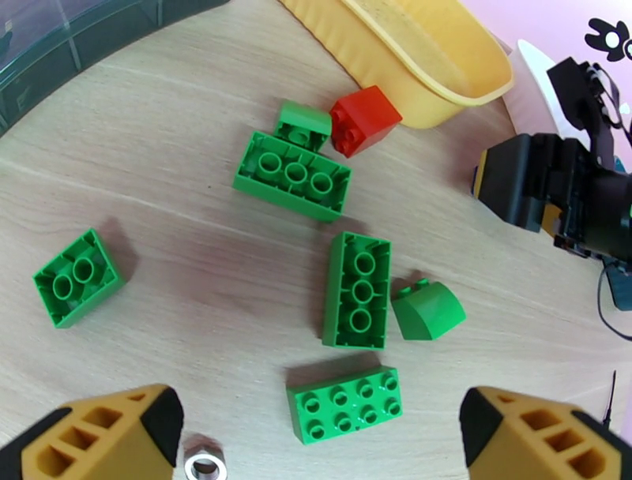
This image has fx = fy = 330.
Scanning the image like a line of English text, which would you come to first, the red lego @ (x=363, y=115) or the small metal nut @ (x=205, y=463)?
the small metal nut
To set a cup at the far left of the pair in the image, next to which object should it go, the small metal nut @ (x=205, y=463) or the red lego @ (x=363, y=115)?
the small metal nut
Would rotating the camera to the left push the yellow container @ (x=426, y=52) further from the centre of view?
yes
Sweeping upward from the bottom border of the picture, would the red lego @ (x=363, y=115) be reached after the small metal nut @ (x=205, y=463)?
yes
